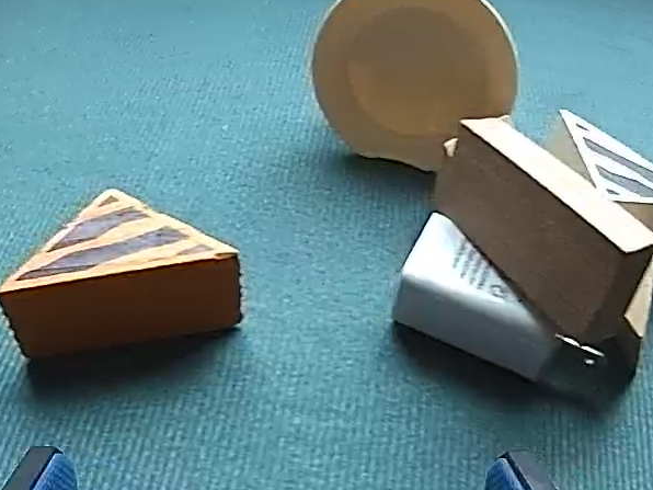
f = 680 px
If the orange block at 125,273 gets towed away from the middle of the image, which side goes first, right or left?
left
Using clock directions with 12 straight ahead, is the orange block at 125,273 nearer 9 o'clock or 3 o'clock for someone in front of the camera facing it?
3 o'clock
